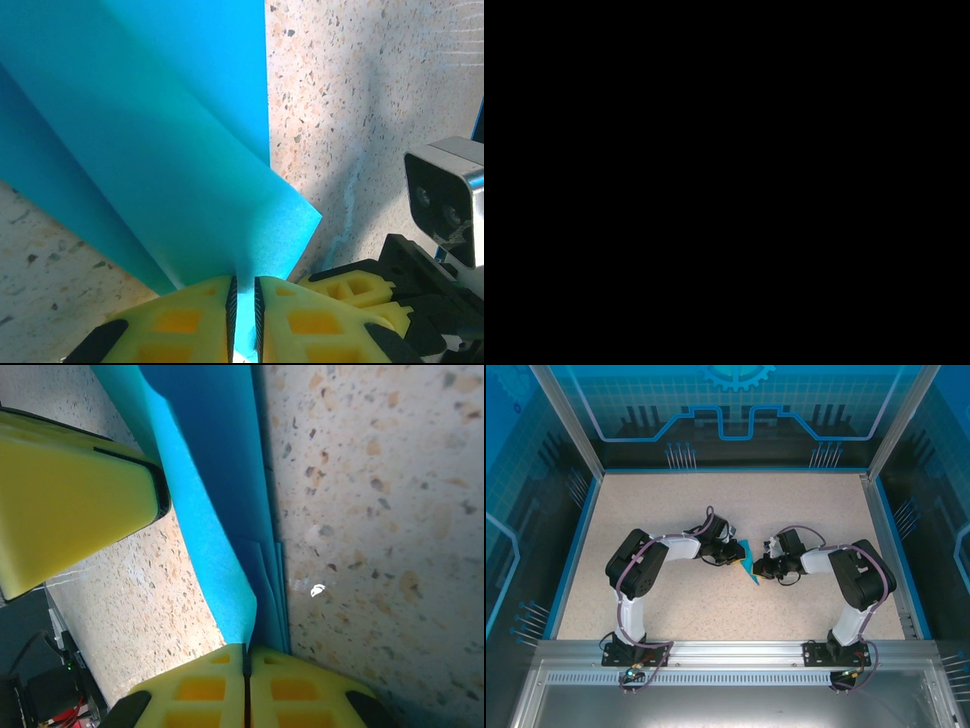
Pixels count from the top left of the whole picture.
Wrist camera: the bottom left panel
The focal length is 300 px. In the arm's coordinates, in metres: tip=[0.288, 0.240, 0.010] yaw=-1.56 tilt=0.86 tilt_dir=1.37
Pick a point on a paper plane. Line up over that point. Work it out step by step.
Paper plane: pixel (219, 479)
Where the gripper would land: (257, 654)
Gap right in the image ≈ -0.005 m
Gap up in the image ≈ 0.055 m
Image right, in the arm's axes = (cos(yaw), sin(yaw)) = (cos(-1.56), sin(-1.56)) = (0.011, -1.000)
Image up, in the arm's axes = (-sin(yaw), cos(yaw)) = (1.000, 0.011)
Move = gap right × image right + gap up × image up = -0.005 × (0.011, -1.000) + 0.055 × (1.000, 0.011) = (0.055, 0.006) m
Goal = tip + move = (0.288, 0.240) + (0.055, 0.006) = (0.343, 0.246) m
Distance to move = √(0.055² + 0.006²) = 0.055 m
Lined up before moving (within 0.02 m)? 0.055 ≥ 0.02, so no
